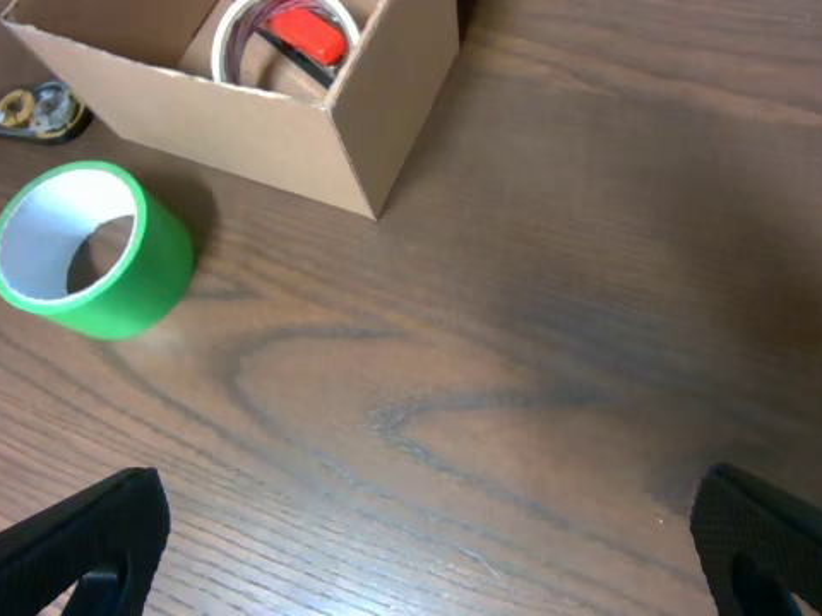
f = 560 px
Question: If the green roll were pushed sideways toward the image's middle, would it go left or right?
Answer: Right

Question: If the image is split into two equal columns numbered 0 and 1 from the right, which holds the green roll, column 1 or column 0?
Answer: Column 1

